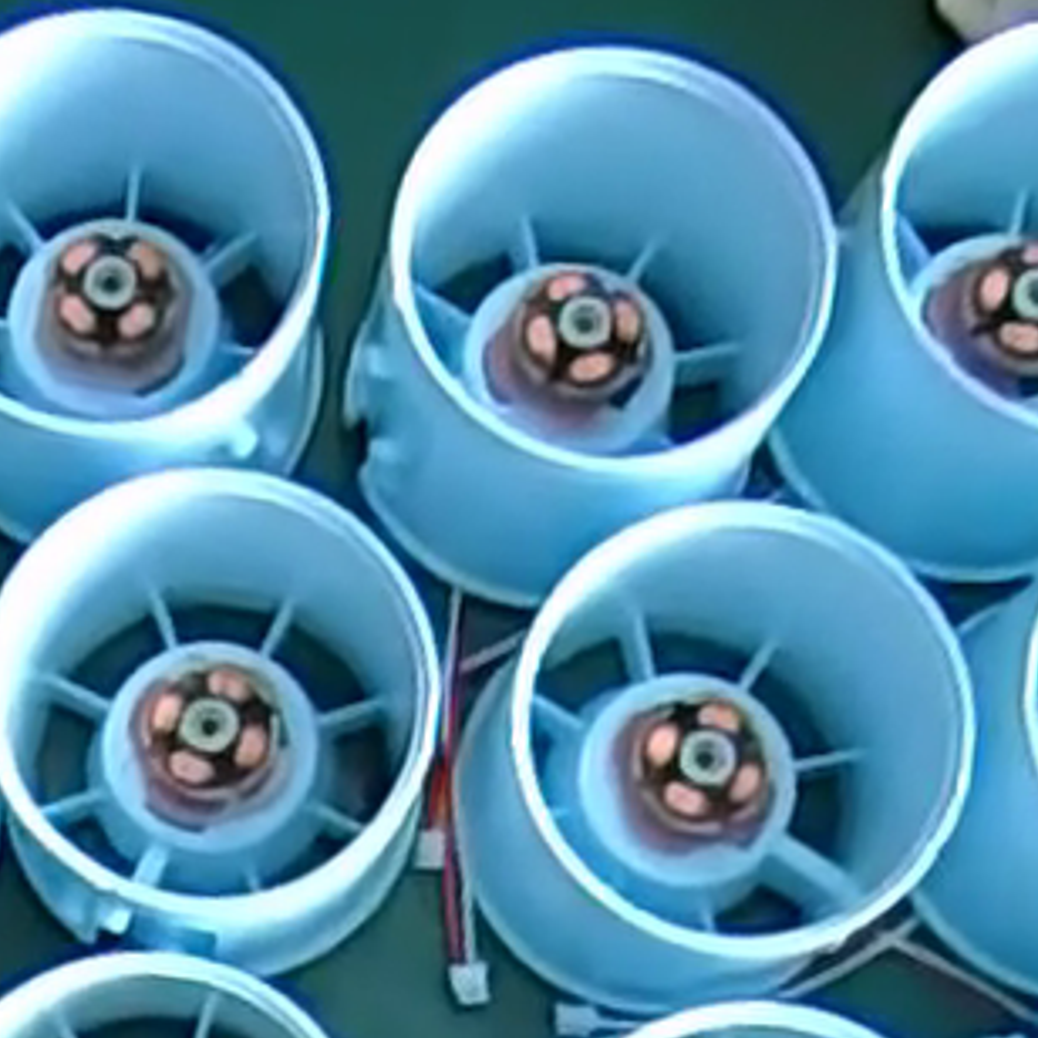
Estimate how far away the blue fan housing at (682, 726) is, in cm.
28.3
